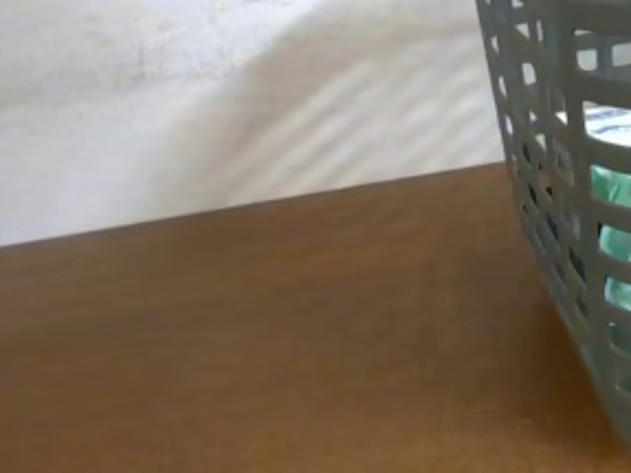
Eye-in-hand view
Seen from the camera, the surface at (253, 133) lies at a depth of 61.3 centimeters.
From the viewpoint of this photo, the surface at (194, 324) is 48.4 centimeters away.
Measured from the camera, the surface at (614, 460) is 30.3 centimeters away.
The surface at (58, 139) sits 62.1 centimeters from the camera.
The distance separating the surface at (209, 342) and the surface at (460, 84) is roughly 29.9 centimeters.
